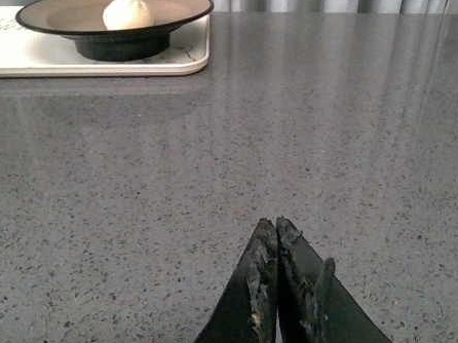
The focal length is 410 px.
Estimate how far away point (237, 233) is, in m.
0.23
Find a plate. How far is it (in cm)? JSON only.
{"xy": [72, 14], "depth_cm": 51.6}
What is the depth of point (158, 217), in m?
0.24
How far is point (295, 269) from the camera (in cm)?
7.9
